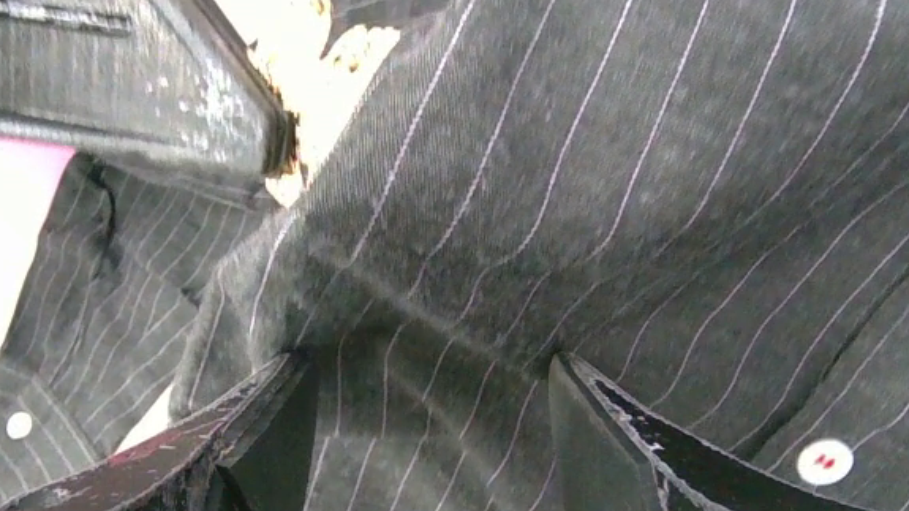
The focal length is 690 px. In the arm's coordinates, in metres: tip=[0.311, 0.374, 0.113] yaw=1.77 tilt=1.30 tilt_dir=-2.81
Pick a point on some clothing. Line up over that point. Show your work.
Clothing: pixel (713, 168)
Spot straight below the gripper: (436, 375)
Offset right in the image ≈ 0.064 m
Offset up in the image ≈ 0.029 m
Image right, in the arm's axes = (cos(yaw), sin(yaw)) = (cos(1.77), sin(1.77)) = (-0.198, 0.980)
Image up, in the arm's axes = (-sin(yaw), cos(yaw)) = (-0.980, -0.198)
Move = offset right × image right + offset up × image up = 0.064 × (-0.198, 0.980) + 0.029 × (-0.980, -0.198) = (-0.041, 0.057) m
Target = tip + move = (0.311, 0.374) + (-0.041, 0.057) = (0.270, 0.431) m
Length of the move = √((-0.041)² + 0.057²) = 0.070 m
Lined up before the move (within 0.02 m)? 0.070 ≥ 0.02, so no
